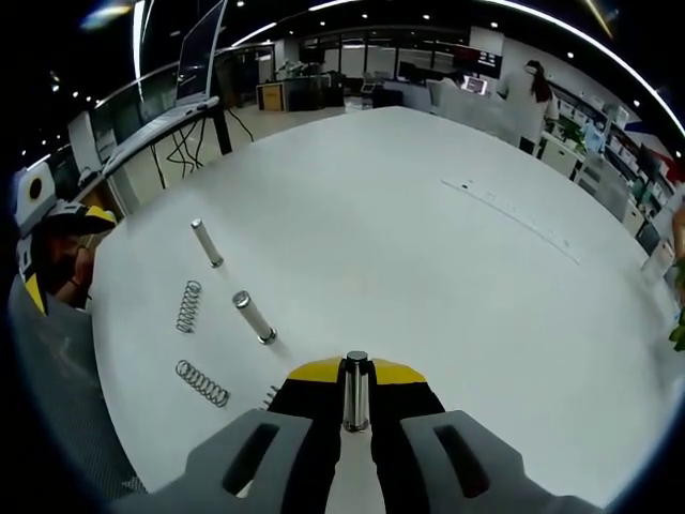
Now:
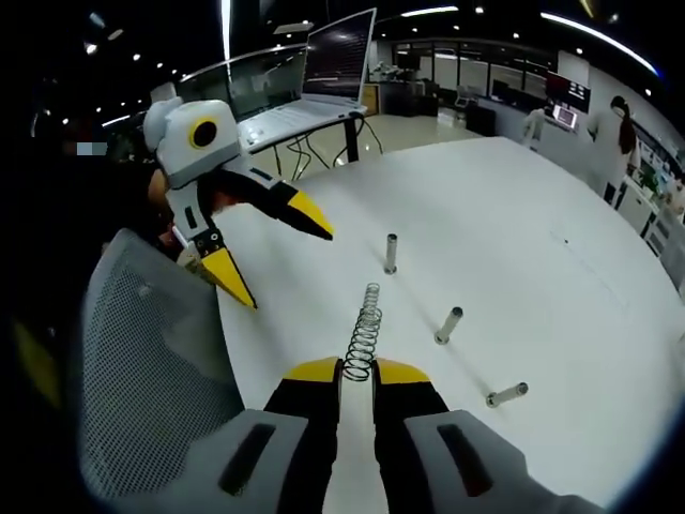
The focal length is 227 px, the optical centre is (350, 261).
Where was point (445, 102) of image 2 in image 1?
[352, 91]
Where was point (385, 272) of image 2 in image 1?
[213, 266]
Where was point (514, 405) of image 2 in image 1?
hidden
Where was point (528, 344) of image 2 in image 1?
[412, 325]
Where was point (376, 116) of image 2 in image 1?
[280, 114]
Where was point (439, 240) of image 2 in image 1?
[282, 215]
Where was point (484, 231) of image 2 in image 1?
[345, 194]
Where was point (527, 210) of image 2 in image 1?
[411, 163]
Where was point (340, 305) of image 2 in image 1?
[169, 312]
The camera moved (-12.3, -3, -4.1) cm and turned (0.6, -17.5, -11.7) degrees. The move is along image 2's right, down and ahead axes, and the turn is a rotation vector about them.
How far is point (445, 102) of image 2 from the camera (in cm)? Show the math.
Same point in image 1: (352, 91)
Lens distortion: too large to triangulate
Estimated depth: about 415.8 cm
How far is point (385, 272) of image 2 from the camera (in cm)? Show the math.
Same point in image 1: (213, 266)
Lens distortion: too large to triangulate
Estimated depth: about 29.5 cm
